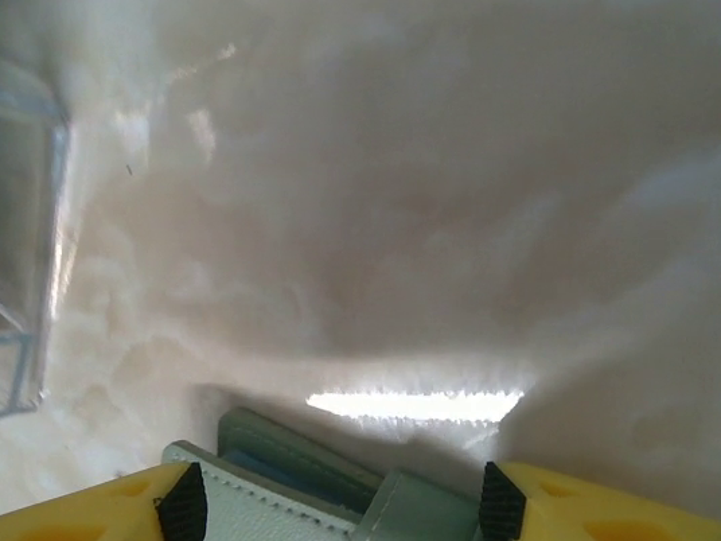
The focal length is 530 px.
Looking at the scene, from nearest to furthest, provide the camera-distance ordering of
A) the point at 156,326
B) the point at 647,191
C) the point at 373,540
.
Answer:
the point at 647,191 → the point at 373,540 → the point at 156,326

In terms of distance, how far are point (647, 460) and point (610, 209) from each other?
0.138 feet

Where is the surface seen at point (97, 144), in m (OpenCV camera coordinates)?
(-0.056, -0.027, 0.111)

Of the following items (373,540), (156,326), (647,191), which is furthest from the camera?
(156,326)

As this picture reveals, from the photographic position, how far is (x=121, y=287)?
12.3 centimetres

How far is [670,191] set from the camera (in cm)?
7.3

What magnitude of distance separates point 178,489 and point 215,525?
1.48 inches

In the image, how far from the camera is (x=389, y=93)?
8.4 centimetres

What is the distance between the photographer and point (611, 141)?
0.074m

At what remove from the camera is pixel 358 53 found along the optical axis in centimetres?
8.4

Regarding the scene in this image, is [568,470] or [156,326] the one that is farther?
[156,326]

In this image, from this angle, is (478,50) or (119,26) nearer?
(478,50)

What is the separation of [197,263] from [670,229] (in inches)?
3.37

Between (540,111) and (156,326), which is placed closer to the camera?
(540,111)

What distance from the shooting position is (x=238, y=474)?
0.107 meters

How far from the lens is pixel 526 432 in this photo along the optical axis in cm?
9.2

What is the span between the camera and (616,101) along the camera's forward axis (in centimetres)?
7.2

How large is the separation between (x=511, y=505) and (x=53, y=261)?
118 millimetres

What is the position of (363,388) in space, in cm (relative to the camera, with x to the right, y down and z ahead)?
(0.1, 2.3, 10.3)

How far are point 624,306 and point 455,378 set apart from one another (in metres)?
0.030

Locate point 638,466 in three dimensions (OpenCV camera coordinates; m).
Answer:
(0.045, 0.032, 0.086)

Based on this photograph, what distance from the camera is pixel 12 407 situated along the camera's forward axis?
0.161 m

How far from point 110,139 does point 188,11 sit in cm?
3.3
